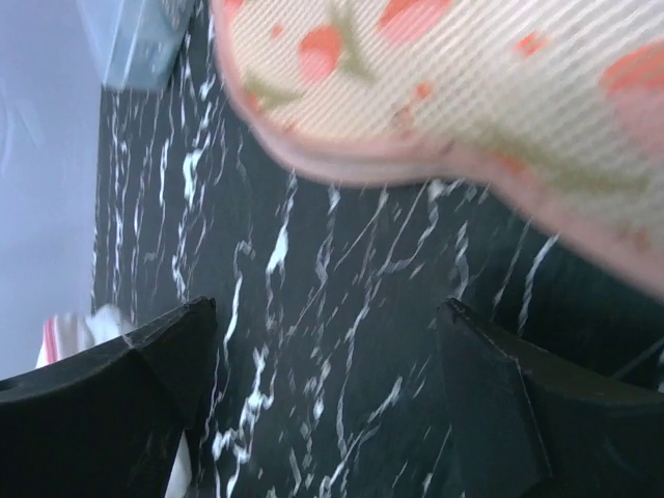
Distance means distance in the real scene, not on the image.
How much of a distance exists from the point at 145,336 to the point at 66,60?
1.659 ft

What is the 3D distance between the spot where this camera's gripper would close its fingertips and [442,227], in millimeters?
54

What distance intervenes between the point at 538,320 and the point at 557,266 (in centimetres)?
1.8

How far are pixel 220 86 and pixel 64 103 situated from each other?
0.312 meters

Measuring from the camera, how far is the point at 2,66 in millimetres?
461

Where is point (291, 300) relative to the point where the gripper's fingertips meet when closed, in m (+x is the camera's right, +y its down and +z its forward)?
(-0.019, 0.008, 0.093)

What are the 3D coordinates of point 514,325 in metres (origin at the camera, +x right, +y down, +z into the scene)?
(0.060, 0.025, 0.145)

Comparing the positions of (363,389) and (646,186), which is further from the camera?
(363,389)

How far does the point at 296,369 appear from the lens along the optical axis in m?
0.241

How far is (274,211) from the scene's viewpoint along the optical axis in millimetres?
251

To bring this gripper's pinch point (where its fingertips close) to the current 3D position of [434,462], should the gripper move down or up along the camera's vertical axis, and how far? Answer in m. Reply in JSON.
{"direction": "down", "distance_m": 0.064}

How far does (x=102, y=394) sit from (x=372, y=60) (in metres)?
0.119

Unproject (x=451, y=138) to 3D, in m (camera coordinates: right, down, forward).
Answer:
(0.033, -0.031, 0.124)

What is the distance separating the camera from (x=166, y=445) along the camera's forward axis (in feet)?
0.354

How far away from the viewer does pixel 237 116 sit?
0.908 ft

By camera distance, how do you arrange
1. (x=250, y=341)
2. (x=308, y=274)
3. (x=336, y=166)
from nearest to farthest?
(x=336, y=166) < (x=308, y=274) < (x=250, y=341)

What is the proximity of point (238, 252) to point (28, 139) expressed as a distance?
1.194 ft

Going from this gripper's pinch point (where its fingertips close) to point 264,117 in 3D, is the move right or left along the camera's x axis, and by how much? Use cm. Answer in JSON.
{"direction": "left", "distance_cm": 2.5}

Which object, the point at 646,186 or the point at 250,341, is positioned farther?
the point at 250,341

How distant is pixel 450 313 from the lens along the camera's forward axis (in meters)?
0.126

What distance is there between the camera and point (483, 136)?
11.6cm

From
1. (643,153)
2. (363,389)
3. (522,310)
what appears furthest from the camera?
(363,389)

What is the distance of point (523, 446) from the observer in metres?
0.076

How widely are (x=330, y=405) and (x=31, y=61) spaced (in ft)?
1.581

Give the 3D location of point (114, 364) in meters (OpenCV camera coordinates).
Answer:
(-0.042, 0.022, 0.088)

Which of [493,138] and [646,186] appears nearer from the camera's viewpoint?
[646,186]

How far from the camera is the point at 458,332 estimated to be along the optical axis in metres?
0.117
